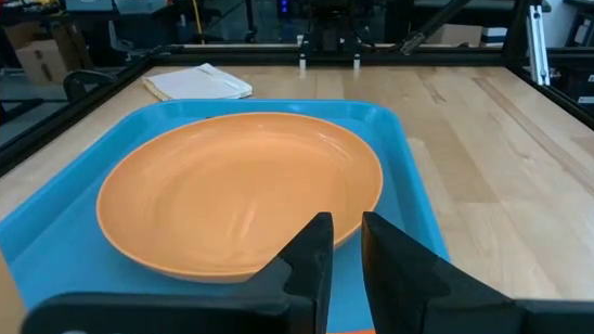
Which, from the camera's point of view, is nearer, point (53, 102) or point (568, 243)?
point (568, 243)

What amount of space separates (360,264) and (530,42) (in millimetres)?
606

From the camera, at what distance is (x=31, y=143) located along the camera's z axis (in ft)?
1.46

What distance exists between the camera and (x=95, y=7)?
167.9 centimetres

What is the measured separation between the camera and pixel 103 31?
2.71 m

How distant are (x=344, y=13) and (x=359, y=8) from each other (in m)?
0.03

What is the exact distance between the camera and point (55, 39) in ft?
8.69

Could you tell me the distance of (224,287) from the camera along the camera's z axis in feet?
0.85

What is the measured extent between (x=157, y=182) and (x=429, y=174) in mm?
286

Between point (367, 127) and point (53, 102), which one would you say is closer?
point (367, 127)

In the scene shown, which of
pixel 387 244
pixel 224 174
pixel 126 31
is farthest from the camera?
pixel 126 31

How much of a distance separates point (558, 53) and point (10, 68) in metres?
3.77

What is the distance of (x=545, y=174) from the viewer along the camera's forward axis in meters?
0.37

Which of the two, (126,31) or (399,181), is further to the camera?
(126,31)

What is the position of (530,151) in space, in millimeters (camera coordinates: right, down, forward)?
(286, -19, 414)

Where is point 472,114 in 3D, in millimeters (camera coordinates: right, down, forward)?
(259, -78, 506)

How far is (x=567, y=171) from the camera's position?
0.37m

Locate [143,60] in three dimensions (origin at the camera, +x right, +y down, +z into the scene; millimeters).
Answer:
(-309, -216, 721)

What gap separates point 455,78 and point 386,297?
653mm

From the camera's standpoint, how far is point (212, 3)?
3314mm

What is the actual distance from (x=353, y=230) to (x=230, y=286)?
99mm

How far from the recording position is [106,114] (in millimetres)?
538

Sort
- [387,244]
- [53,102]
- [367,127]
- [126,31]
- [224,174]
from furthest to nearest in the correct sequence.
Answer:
[53,102], [126,31], [367,127], [224,174], [387,244]
